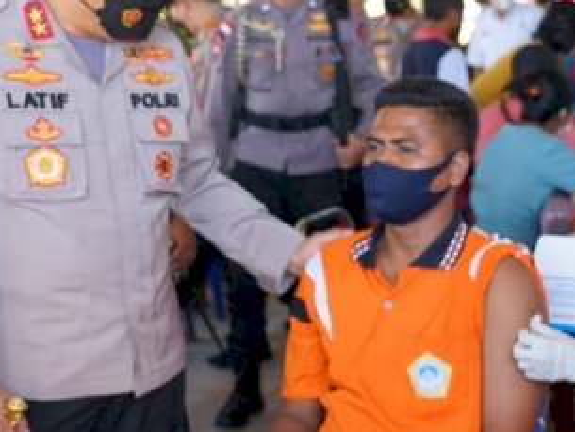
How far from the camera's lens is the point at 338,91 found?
4957 millimetres

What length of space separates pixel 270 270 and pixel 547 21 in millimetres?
4617

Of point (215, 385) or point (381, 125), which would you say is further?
point (215, 385)

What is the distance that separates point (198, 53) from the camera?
5647 mm

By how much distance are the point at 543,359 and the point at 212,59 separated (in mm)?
3113

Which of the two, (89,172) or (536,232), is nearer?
(89,172)

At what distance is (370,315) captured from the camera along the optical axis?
2389 millimetres

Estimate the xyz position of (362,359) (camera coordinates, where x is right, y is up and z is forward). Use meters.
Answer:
(0.15, -0.28, 2.38)

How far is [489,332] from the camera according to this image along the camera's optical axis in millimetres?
2333

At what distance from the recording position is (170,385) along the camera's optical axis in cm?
273

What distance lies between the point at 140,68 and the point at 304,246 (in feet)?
1.67

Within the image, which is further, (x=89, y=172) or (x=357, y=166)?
(x=357, y=166)

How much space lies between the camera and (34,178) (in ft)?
8.07

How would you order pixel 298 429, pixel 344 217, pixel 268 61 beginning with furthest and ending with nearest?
pixel 268 61 > pixel 344 217 > pixel 298 429

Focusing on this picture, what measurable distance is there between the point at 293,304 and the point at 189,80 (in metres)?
0.58

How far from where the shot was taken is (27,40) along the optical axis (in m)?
2.48

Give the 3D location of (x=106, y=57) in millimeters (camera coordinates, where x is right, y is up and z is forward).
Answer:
(-366, 323, 2549)

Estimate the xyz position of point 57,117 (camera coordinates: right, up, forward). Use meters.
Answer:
(-0.45, 0.19, 2.48)

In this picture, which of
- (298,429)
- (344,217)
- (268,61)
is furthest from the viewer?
(268,61)

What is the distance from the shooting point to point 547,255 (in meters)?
2.92

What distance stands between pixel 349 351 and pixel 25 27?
0.91 m

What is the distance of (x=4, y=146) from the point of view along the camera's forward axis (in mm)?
2446

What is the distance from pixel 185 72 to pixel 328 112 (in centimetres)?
227
